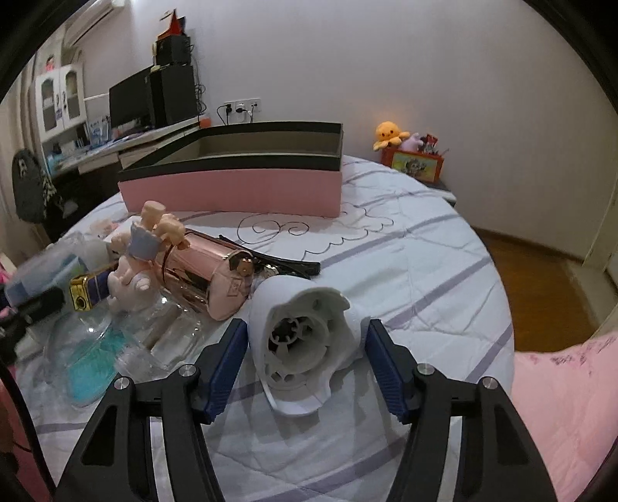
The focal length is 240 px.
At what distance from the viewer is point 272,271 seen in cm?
15.1

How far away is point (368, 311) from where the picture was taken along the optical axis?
0.441 ft

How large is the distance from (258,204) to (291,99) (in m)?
1.238

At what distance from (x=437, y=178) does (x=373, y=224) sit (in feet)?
3.813

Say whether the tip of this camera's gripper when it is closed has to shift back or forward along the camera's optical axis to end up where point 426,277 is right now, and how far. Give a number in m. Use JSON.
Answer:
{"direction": "forward", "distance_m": 0.026}

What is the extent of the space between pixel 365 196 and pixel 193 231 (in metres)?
0.183

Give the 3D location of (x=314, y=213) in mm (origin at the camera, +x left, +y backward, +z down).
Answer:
(-9, -217, -47)

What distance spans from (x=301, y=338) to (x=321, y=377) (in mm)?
21

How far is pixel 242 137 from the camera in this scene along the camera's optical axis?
0.381m

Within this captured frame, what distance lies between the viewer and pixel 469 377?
9.6cm

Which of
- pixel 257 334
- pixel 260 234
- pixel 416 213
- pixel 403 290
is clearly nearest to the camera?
pixel 257 334

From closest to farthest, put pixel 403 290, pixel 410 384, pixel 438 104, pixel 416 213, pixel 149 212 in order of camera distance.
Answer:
pixel 410 384
pixel 149 212
pixel 403 290
pixel 416 213
pixel 438 104

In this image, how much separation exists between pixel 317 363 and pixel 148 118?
1.818 metres

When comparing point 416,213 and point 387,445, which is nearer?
point 387,445

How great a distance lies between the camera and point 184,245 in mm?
125

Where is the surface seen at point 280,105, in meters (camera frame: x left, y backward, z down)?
(0.134, -1.135, -0.905)

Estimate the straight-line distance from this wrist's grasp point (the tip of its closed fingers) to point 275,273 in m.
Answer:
0.041

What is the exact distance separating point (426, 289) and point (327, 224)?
0.101m

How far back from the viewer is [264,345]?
0.306 ft

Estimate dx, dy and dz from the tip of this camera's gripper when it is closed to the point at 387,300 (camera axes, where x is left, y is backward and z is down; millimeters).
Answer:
(-51, -12, -14)

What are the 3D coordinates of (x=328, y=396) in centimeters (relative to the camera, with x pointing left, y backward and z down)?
(-1.1, -9.4, 5.8)

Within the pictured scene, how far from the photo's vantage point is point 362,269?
0.162 m

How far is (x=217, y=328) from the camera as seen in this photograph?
0.414ft

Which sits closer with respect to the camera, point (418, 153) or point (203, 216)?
point (203, 216)

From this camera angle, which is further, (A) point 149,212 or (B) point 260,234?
(B) point 260,234

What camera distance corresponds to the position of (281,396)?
9.5 cm

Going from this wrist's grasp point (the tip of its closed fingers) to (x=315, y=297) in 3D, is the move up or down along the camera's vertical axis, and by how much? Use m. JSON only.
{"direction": "up", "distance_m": 0.022}
